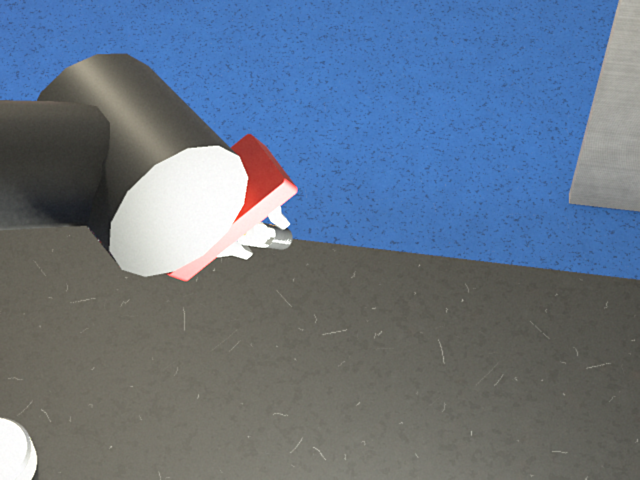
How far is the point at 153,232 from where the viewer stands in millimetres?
572

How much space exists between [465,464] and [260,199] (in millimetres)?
514

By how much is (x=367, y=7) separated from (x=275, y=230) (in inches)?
81.69

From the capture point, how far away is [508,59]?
265.8 centimetres

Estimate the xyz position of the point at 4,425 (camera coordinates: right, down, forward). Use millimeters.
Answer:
(-320, 188, 1089)

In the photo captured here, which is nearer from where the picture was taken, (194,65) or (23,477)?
(23,477)

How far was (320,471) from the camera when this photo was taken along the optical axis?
1095 mm

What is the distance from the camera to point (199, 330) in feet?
3.972

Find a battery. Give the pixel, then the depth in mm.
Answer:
(267, 236), 800 mm

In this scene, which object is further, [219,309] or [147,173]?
[219,309]

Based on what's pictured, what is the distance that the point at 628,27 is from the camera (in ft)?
6.464

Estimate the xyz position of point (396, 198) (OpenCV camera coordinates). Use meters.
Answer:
(0.167, -0.091, 2.348)

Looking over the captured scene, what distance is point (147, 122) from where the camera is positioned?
0.560 m

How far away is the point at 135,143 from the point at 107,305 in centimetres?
71.1

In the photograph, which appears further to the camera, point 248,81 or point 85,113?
point 248,81

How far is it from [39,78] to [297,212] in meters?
0.771

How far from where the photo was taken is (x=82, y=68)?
0.589m

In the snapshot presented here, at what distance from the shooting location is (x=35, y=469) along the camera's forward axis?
1091 mm
